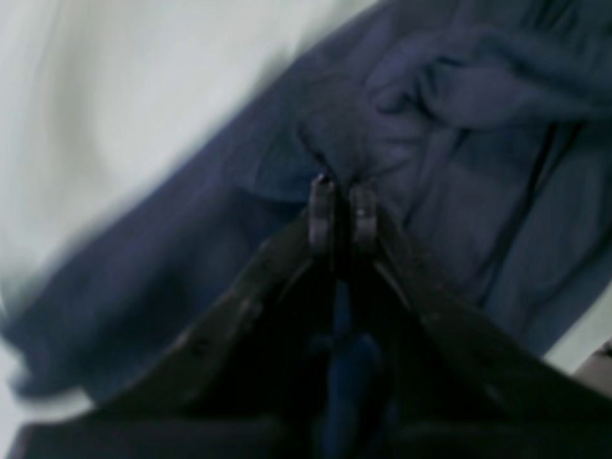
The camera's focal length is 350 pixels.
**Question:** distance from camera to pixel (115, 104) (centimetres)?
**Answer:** 17.6 centimetres

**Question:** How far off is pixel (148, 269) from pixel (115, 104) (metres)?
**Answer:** 0.081 metres

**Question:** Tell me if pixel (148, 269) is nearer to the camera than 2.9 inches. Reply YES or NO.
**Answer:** NO

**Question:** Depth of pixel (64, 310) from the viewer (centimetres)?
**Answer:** 16.6 centimetres

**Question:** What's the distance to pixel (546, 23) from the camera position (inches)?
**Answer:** 6.0 inches

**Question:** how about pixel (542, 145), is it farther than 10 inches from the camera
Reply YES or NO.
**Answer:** NO

